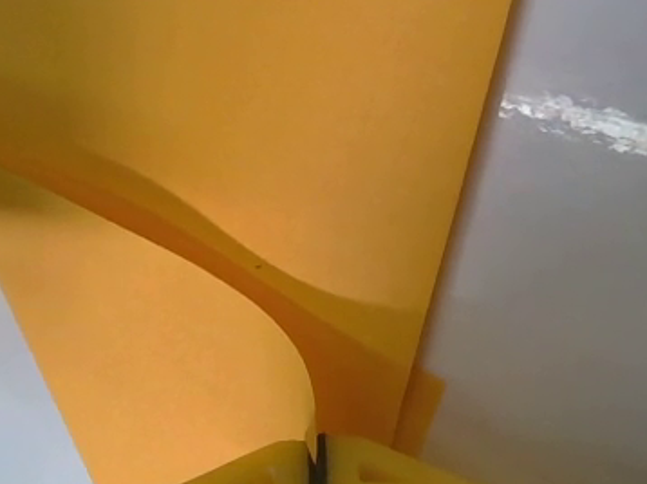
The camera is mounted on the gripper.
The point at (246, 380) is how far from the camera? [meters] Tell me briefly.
The point at (246, 380) sits 0.109 metres from the camera.
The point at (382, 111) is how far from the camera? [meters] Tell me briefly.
The point at (382, 111) sits 0.091 metres from the camera.
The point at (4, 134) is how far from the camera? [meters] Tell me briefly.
The point at (4, 134) sits 0.133 metres from the camera.
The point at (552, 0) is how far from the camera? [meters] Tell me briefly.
The point at (552, 0) sits 0.080 metres from the camera.
